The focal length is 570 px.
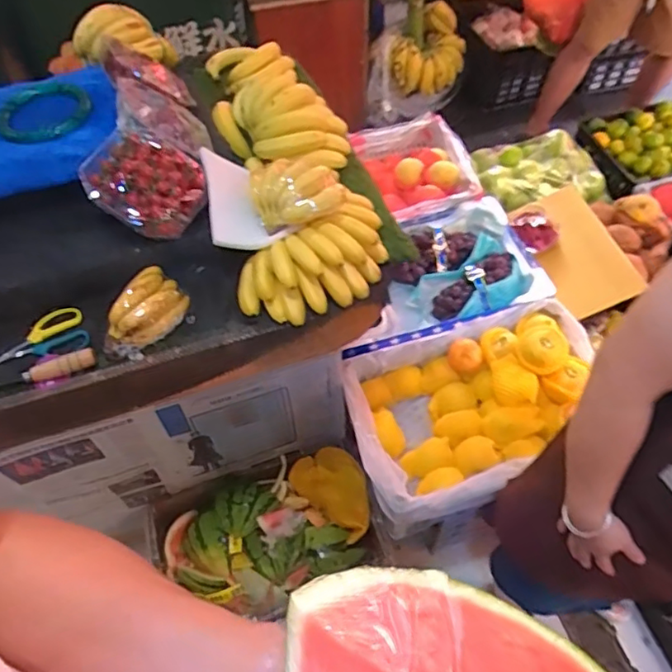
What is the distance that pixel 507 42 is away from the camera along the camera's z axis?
2.143 m

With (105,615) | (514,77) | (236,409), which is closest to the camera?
(105,615)

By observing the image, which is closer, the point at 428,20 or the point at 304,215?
the point at 304,215

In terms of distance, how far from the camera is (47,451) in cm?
105.7

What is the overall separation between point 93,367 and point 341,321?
35.5cm

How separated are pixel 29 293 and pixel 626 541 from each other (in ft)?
2.818

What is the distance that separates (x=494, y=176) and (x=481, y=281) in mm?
450

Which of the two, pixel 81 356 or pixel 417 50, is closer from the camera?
pixel 81 356

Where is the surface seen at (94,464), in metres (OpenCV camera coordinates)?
(-0.483, 0.256, 1.148)

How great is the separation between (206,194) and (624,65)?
2325mm

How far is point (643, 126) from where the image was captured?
71.27 inches

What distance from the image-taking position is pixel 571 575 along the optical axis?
36.14 inches

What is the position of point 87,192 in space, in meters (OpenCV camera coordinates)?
(-0.338, -0.194, 0.777)

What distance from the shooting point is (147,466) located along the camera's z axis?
1.226m

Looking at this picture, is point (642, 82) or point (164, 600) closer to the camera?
point (164, 600)

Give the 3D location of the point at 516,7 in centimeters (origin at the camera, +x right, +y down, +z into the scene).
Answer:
(76.1, -138.7, 242.2)

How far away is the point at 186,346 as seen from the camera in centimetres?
79.8

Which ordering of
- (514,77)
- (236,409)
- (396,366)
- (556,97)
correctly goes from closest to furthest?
(236,409) < (396,366) < (556,97) < (514,77)

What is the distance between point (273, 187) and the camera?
809 millimetres

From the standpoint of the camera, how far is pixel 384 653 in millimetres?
283

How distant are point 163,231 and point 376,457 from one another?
1.953ft

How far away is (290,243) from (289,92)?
1.010 feet

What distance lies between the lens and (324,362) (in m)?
1.113
